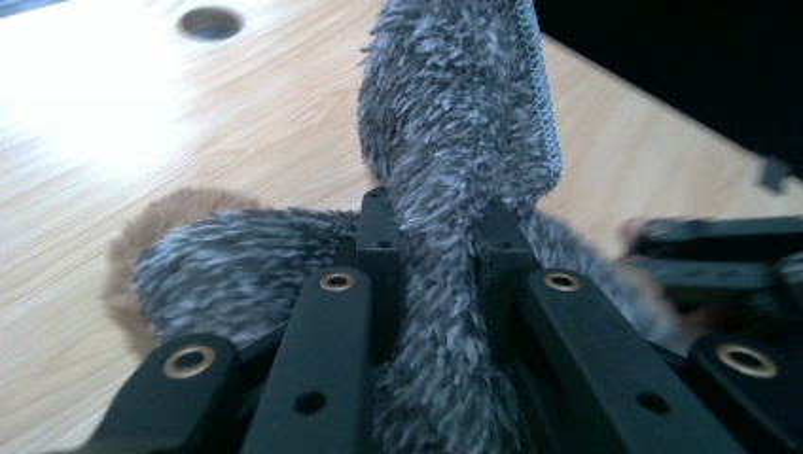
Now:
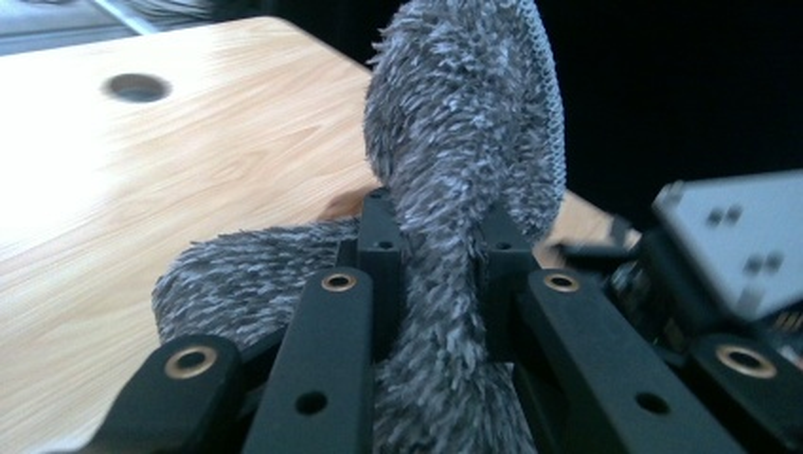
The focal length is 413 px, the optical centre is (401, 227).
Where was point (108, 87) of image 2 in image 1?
[182, 25]
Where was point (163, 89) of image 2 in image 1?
[238, 24]
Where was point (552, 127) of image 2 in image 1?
moved
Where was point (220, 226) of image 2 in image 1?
[306, 177]
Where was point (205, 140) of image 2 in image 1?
[284, 80]
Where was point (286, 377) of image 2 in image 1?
on the gripper
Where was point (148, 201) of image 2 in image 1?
[231, 152]
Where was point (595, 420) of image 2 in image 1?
on the gripper
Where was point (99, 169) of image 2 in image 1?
[180, 117]
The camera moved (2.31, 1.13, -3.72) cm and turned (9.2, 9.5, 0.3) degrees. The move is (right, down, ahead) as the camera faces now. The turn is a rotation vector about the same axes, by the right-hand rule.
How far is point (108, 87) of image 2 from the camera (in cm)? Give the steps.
Match in image 1: (182, 25)
Lens distortion: small
Corrected for the turn = (182, 25) rotated by (-9.2, -9.5, -0.3) degrees = (103, 87)
Parallax in x = 103 - 108 = -5 px, too small to triangulate
Depth by eye ≈ 36.0 cm
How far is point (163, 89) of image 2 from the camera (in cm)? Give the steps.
Match in image 1: (238, 24)
Lens distortion: small
Corrected for the turn = (238, 24) rotated by (-9.2, -9.5, -0.3) degrees = (166, 89)
Parallax in x = 166 - 163 = 3 px, too small to triangulate
Depth by eye ≈ 38.2 cm
